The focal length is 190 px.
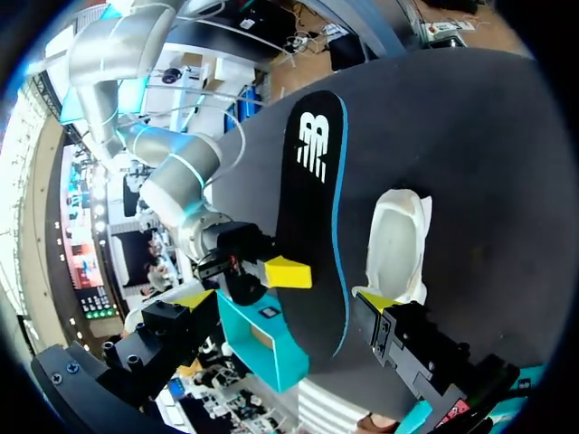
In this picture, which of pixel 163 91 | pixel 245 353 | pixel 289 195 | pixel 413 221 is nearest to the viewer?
pixel 289 195

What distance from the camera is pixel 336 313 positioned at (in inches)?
5.61

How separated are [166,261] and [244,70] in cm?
371.7

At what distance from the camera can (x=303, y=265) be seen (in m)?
0.159

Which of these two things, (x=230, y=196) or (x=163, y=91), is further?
(x=163, y=91)

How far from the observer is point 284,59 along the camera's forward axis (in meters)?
1.421

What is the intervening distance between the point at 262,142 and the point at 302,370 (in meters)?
0.782

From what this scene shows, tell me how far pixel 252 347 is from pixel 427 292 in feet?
2.414

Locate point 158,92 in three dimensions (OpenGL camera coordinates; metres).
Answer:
(-2.455, 2.452, -2.384)

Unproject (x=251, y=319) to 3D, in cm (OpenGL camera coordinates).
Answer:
(-10.4, -28.3, -49.6)

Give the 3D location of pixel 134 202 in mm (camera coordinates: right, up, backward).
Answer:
(-4188, 507, -3971)

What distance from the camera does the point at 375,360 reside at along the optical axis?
351 mm

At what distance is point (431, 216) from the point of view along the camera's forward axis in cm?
26.4

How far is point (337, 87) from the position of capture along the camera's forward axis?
0.356m

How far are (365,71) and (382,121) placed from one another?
13.3 centimetres

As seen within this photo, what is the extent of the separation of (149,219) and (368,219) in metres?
5.080

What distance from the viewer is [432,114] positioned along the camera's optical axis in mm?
225

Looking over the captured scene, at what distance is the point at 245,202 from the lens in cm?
68.9

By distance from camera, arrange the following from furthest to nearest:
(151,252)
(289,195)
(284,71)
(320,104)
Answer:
(151,252), (284,71), (289,195), (320,104)

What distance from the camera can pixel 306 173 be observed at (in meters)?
0.146

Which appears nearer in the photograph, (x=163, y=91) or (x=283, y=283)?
(x=283, y=283)

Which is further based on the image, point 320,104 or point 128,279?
point 128,279

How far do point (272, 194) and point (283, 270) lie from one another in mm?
428
